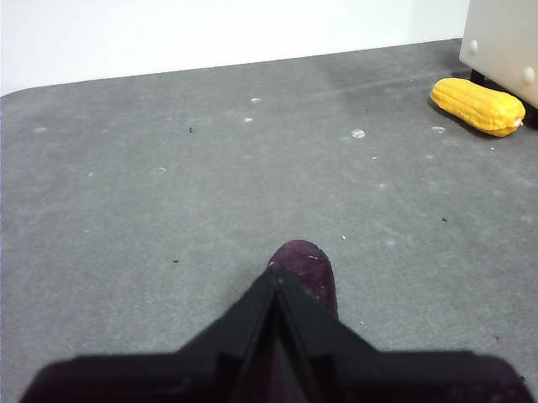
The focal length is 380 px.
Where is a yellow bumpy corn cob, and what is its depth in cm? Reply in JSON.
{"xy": [496, 112], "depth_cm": 39.5}
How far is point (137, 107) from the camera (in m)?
0.56
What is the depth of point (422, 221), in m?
0.32
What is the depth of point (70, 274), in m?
0.29
